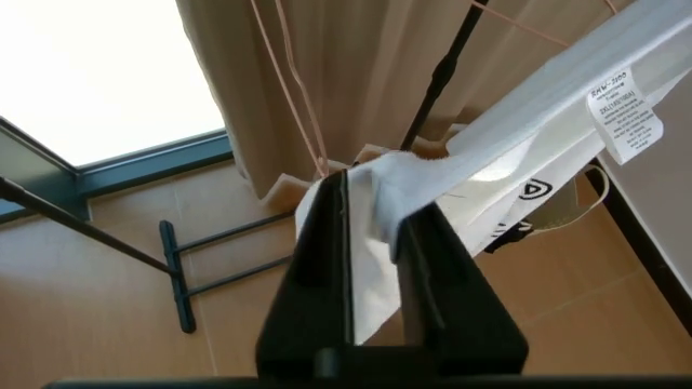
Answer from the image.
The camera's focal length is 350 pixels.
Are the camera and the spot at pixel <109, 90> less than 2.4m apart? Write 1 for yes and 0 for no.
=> 1
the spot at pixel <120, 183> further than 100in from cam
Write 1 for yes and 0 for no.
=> 0
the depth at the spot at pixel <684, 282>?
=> Its depth is about 1179mm.
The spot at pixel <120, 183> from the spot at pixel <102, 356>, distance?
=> Roughly 587mm.
